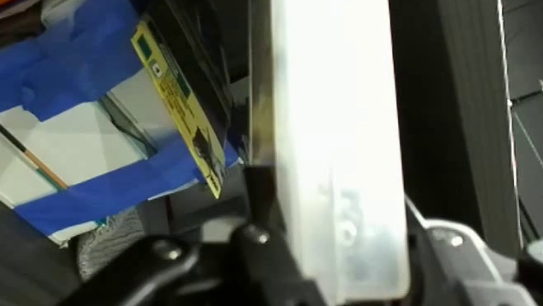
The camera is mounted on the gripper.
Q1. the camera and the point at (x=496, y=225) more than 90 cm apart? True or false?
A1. False

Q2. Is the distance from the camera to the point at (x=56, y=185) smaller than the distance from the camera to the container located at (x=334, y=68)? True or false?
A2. False

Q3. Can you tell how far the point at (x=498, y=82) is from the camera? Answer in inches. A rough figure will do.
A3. 13 in

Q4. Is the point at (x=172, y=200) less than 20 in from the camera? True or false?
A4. False

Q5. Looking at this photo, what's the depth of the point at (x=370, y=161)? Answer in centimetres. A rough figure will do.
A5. 14 cm

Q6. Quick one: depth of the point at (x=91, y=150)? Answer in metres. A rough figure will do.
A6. 0.45 m

